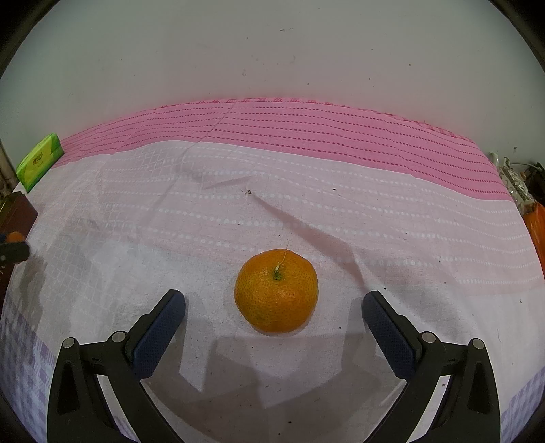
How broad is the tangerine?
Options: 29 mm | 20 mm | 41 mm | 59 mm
41 mm
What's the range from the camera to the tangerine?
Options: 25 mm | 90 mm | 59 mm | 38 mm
90 mm
